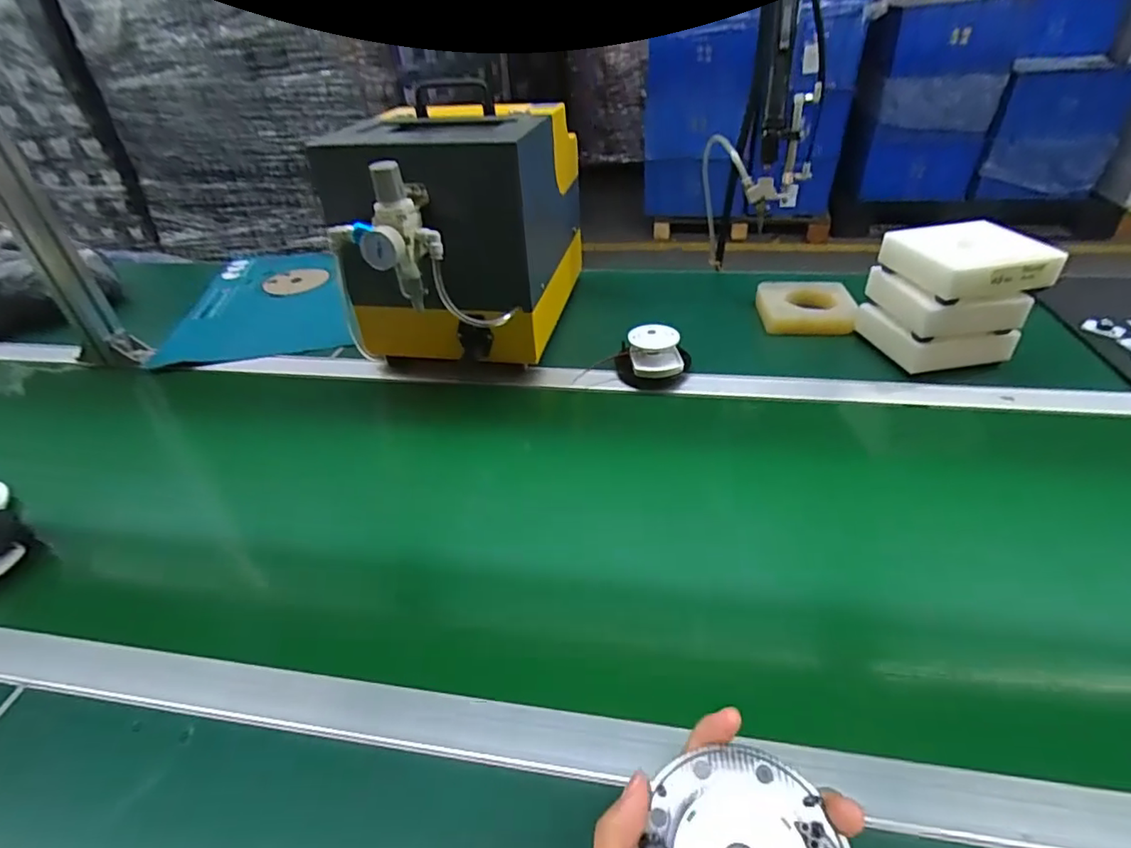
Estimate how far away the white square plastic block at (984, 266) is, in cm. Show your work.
Opposite edges: (884, 268), (1066, 252)
Actual span ≈ 21.6 cm
Apparent span = √((1066 − 884)² + (268 − 252)²) = 183 px
Focal length ≈ 570 px
Depth = focal length × actual span / apparent span = 570 × 21.6 / 183 = 67.3 cm
